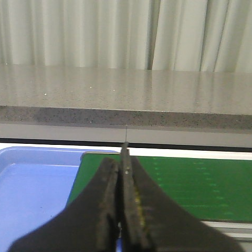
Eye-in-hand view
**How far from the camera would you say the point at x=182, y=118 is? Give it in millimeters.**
about 587 mm

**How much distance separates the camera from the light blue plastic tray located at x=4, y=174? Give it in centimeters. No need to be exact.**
about 48 cm

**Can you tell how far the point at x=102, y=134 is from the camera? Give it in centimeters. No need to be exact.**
about 60 cm

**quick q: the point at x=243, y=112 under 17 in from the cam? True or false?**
false

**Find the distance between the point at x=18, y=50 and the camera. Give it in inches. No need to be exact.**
about 40 in

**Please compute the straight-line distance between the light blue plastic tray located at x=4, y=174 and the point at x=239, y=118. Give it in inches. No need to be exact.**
about 20 in

